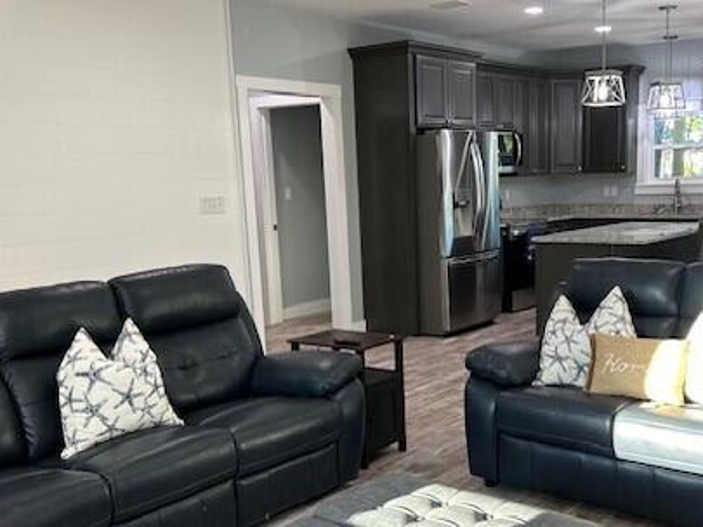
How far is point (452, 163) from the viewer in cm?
701

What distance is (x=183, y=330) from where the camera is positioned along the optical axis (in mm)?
3865

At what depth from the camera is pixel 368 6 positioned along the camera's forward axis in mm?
6590

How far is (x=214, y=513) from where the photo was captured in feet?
10.4

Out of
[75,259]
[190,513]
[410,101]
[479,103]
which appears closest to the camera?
[190,513]

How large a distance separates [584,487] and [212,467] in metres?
1.51

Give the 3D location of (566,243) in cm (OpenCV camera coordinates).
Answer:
(169, -16, 632)

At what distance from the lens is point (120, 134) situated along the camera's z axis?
5.59 m

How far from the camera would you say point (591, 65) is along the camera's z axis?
9.46 meters

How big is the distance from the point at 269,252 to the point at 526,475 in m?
5.08

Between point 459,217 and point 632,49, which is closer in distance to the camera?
point 459,217

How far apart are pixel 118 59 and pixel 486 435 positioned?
356 centimetres

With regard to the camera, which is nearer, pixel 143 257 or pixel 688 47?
pixel 143 257

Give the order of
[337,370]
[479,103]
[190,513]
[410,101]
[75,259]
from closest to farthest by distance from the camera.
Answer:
[190,513]
[337,370]
[75,259]
[410,101]
[479,103]

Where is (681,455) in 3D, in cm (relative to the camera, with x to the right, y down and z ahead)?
(125, 73, 298)

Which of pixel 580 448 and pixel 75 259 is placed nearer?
pixel 580 448

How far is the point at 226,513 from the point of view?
10.5ft

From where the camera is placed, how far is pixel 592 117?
30.2ft

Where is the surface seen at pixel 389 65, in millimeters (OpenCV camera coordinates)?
(332, -1674, 7002)

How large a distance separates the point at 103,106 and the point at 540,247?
338 centimetres

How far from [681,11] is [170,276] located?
17.4ft

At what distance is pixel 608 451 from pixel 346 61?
4.87 meters

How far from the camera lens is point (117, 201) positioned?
5.59m
